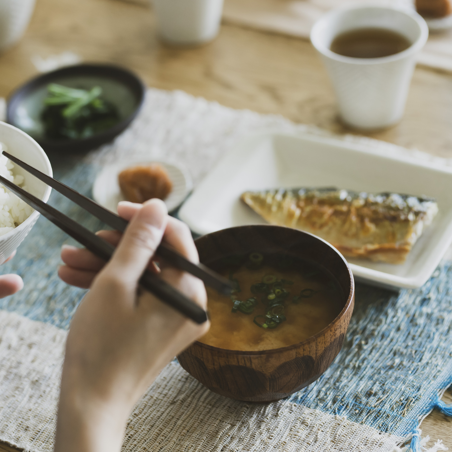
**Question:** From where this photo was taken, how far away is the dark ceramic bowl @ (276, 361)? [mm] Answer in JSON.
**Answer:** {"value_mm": 464}

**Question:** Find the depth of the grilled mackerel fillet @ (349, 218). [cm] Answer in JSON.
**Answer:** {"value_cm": 61.6}

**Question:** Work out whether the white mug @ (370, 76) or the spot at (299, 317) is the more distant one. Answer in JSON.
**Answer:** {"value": "white mug @ (370, 76)"}

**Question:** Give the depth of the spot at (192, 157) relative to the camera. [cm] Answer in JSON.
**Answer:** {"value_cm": 74.4}

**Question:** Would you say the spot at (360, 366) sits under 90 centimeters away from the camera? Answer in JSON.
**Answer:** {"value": true}

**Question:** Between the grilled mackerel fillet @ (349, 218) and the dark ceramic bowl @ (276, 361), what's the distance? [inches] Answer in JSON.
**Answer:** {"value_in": 7.5}

